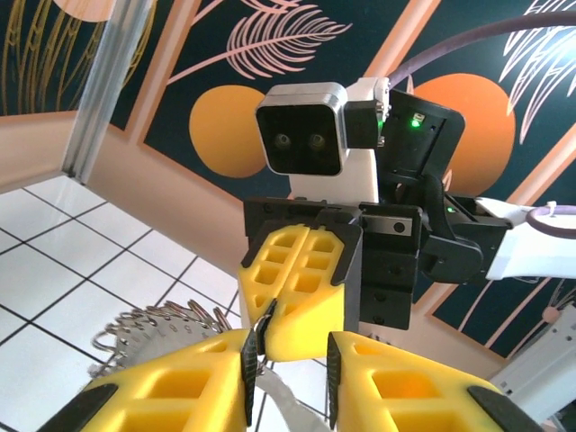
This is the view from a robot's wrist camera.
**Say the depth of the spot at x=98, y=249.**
561 mm

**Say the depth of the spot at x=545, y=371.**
402 mm

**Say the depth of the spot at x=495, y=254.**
297 mm

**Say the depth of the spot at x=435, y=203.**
260 mm

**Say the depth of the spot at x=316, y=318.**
143 mm

